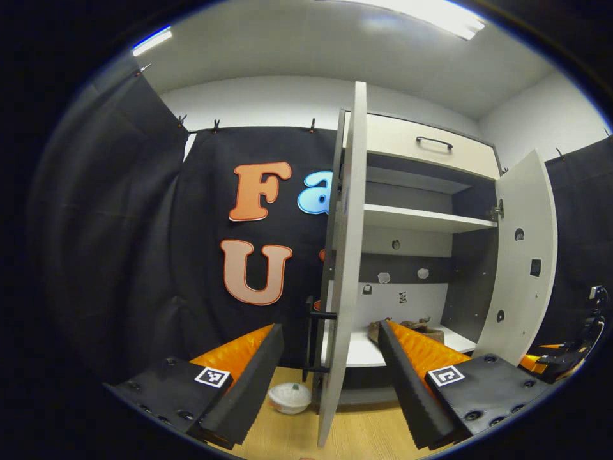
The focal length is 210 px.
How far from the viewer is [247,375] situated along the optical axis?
0.249ft

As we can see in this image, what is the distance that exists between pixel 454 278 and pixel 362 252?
15.72 inches

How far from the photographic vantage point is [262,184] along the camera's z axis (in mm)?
890

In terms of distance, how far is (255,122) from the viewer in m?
1.112

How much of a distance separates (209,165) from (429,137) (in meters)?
0.987

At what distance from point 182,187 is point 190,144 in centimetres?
36.8

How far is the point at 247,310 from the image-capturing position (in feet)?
2.682

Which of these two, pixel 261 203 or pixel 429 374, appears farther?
pixel 261 203

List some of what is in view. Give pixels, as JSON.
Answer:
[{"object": "wooden floor", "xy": [363, 435]}, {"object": "white bowl", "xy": [290, 397]}, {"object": "white shoe cabinet", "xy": [426, 220]}]

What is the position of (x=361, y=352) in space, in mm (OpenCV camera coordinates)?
(149, 405, 479)

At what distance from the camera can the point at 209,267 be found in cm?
85.1

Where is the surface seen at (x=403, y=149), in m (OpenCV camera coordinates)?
(0.252, -0.246, 0.458)

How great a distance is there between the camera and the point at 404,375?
0.224 ft

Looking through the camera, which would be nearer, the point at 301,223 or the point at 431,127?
the point at 431,127

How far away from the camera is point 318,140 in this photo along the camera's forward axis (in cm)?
96.0

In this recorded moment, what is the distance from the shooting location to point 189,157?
943 mm

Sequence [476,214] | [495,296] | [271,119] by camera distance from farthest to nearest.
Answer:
1. [271,119]
2. [476,214]
3. [495,296]

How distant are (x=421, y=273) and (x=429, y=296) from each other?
0.379ft
